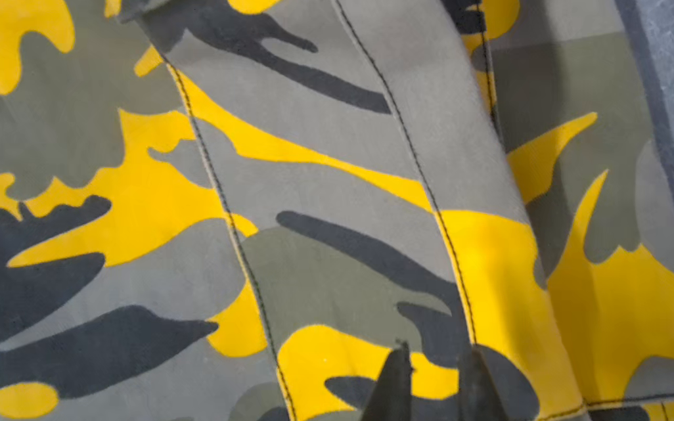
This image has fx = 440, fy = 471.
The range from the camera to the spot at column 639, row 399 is 148 mm.
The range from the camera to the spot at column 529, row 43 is 144 mm.
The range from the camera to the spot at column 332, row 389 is 168 mm.
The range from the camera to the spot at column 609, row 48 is 138 mm.
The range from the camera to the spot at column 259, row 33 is 127 mm.
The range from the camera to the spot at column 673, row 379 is 143 mm.
